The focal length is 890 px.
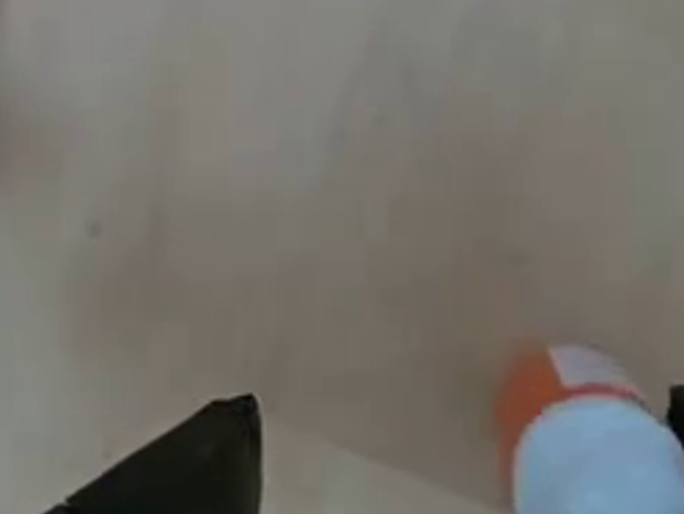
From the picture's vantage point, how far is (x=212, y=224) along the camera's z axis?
118 millimetres

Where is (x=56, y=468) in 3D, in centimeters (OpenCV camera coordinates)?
(-3.9, 2.9, 12.4)

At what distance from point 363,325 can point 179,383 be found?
26mm

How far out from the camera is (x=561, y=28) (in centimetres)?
11.1

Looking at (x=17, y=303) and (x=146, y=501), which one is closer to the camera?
(x=146, y=501)

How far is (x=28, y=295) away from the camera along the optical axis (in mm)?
121

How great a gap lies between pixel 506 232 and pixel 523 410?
2.6cm

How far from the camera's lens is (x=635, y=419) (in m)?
0.081

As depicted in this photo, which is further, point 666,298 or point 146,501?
point 666,298

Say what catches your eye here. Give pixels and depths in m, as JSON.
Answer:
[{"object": "small orange bottle", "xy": [602, 476], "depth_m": 0.075}]

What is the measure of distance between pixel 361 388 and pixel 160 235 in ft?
0.110

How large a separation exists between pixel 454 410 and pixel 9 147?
0.069m

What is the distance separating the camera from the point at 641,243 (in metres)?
0.113

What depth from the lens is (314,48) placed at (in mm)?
114

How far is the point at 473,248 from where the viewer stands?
11.5 centimetres

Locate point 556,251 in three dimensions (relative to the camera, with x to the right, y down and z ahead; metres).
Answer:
(0.028, -0.001, 0.115)

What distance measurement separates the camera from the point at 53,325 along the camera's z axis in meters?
0.121
